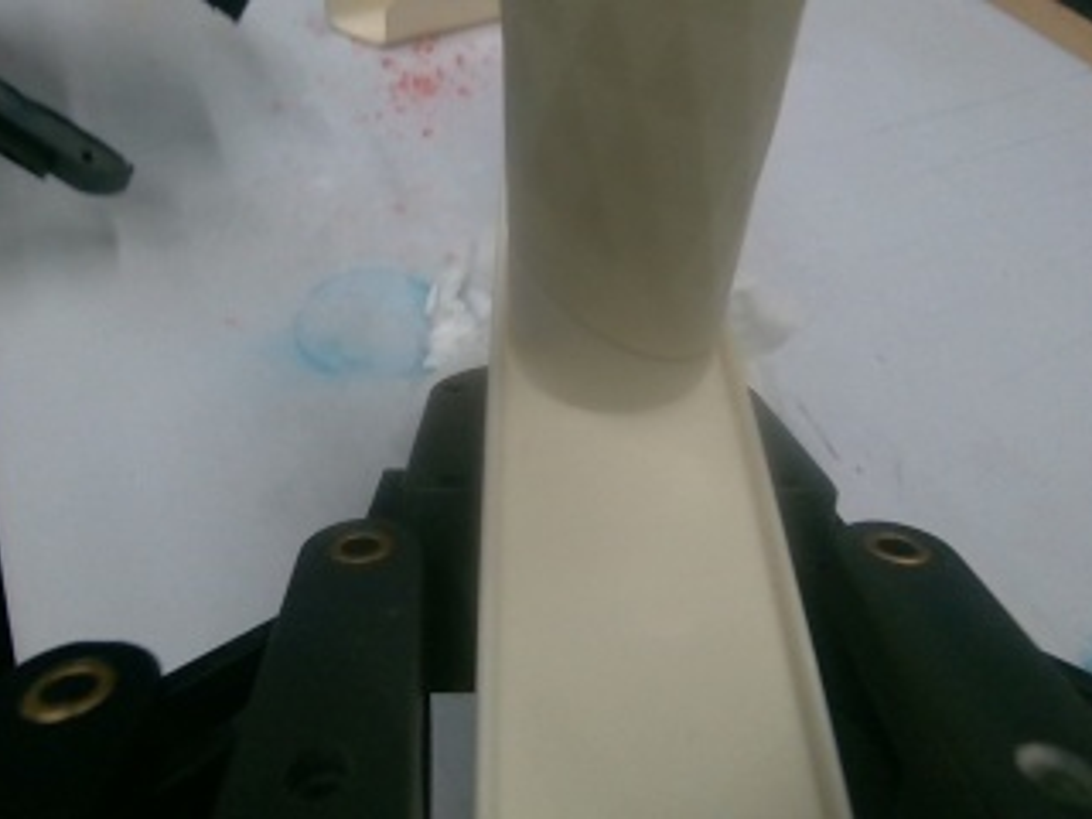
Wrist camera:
The real-world width of the blue stain @ (360,325) is close to 39 mm.
